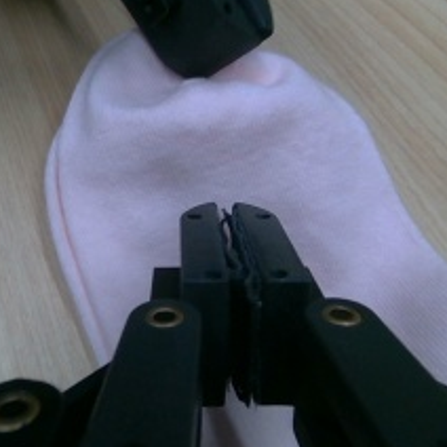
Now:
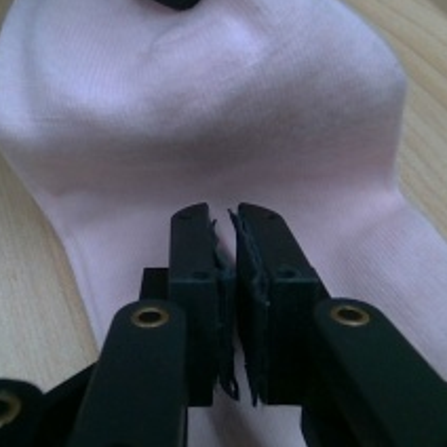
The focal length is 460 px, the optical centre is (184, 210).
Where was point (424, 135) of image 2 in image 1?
[407, 85]
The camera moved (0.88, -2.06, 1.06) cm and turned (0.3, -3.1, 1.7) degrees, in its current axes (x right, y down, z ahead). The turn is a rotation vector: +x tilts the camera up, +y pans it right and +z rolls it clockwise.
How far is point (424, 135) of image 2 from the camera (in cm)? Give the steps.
Match in image 1: (407, 85)
Lens distortion: small
Without the rotation = (407, 85) rotated by (-0.3, 3.1, -1.7) degrees = (434, 77)
Disparity in y = 77 - 135 = -58 px
Pixels from centre = 77 - 210 = -133 px
Depth = (focal length * move down - pixels from centre * move ahead) / disparity = (460 * (-2.06) - (-133) * 1.06) / (-58) = (-947.6 - (-140.98)) / (-58) = -806.62 / (-58) = 13.9 cm
